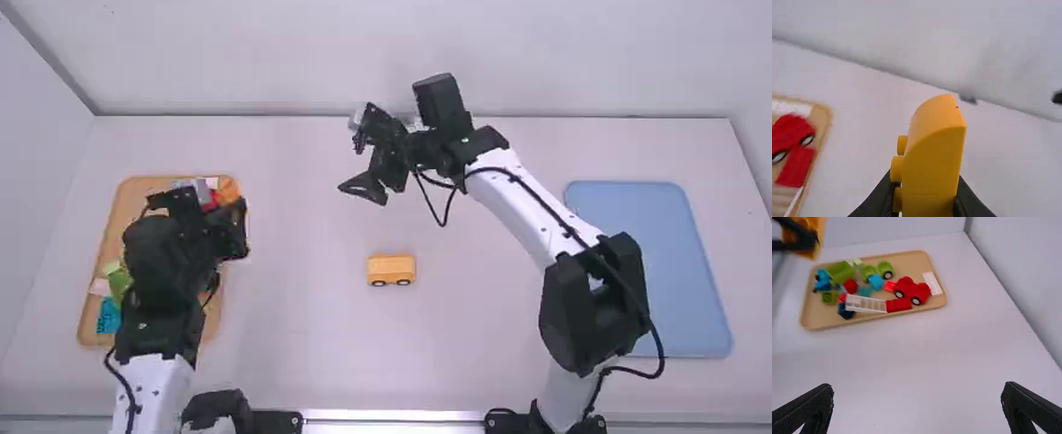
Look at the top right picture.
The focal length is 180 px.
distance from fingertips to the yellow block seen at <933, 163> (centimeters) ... 3.2
